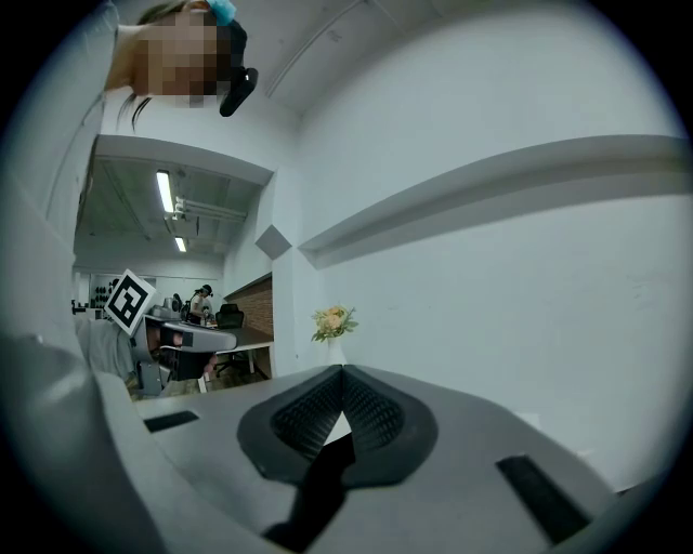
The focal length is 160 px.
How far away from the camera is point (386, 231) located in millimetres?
781

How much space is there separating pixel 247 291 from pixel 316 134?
2.676 meters

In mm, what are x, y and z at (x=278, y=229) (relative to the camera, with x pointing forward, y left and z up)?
(1027, 456, 343)

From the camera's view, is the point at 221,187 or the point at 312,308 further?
the point at 221,187

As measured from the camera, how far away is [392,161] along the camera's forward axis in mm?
581

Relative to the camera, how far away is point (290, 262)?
1.095 meters

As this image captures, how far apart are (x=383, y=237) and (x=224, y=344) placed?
2.496 feet

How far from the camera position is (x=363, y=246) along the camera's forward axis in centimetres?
87.9

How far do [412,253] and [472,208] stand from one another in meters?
0.308

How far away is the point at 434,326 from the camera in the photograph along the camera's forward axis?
59.8 centimetres

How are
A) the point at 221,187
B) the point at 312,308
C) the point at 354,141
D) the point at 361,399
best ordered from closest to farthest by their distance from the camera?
the point at 361,399, the point at 354,141, the point at 312,308, the point at 221,187

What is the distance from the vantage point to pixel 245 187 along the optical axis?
8.060ft

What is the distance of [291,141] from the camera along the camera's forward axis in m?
1.266

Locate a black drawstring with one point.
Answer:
(315,488)

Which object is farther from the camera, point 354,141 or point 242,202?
point 242,202

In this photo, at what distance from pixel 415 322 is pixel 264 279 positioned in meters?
1.933

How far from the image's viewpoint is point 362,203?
691mm

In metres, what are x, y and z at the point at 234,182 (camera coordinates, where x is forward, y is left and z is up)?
(2.268, 1.958, 1.723)
